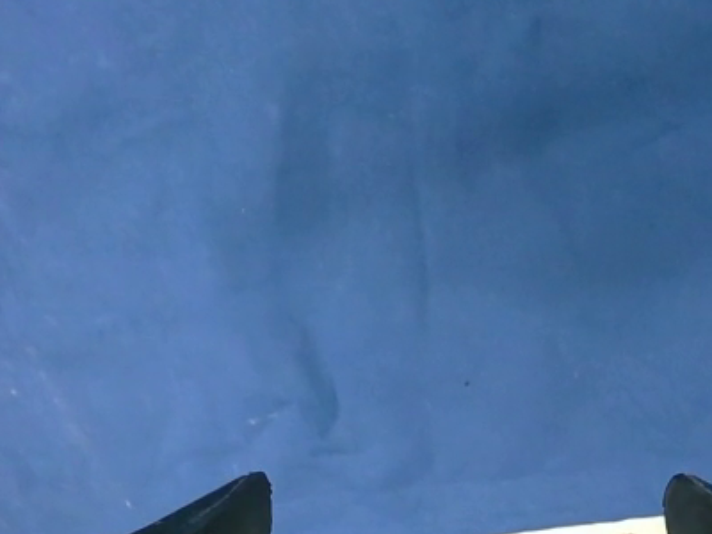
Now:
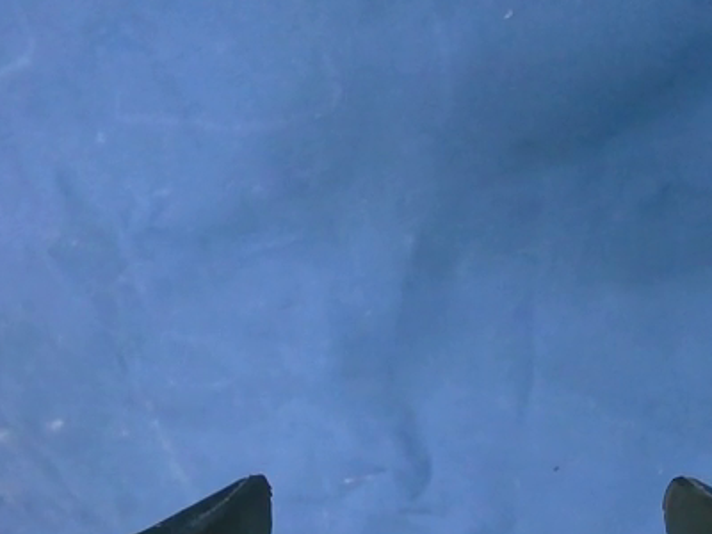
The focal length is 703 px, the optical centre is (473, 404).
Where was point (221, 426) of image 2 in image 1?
[112, 370]
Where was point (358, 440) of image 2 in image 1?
[256, 371]
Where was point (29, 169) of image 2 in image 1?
out of view
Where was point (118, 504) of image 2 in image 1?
[18, 479]
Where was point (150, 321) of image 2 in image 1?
[18, 246]
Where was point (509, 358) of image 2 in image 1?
[400, 253]
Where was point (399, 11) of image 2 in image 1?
out of view
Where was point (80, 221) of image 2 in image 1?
out of view
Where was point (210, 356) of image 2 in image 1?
[88, 285]
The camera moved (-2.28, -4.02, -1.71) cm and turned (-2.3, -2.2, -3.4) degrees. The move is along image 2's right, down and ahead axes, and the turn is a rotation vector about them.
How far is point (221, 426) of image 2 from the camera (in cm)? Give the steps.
Match in image 1: (112, 370)
Lens distortion: small
Corrected for the turn = (112, 370) rotated by (2.3, 2.2, 3.4) degrees = (148, 322)
Disparity in y = 322 − 426 = -104 px
Pixels from centre = 322 − 404 = -82 px
Depth = (focal length × move down − pixels from centre × move ahead) / disparity = (703 × (-4.02) − (-82) × (-1.71)) / (-104) = (-2826.06 − 140.22) / (-104) = -2966.28 / (-104) = 28.5 cm
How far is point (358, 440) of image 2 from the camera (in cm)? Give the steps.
Match in image 1: (256, 371)
Lens distortion: small
Corrected for the turn = (256, 371) rotated by (2.3, 2.2, 3.4) degrees = (288, 331)
Disparity in y = 331 − 440 = -109 px
Pixels from centre = 331 − 404 = -73 px
Depth = (focal length × move down − pixels from centre × move ahead) / disparity = (703 × (-4.02) − (-73) × (-1.71)) / (-109) = (-2826.06 − 124.83) / (-109) = -2950.89 / (-109) = 27.1 cm
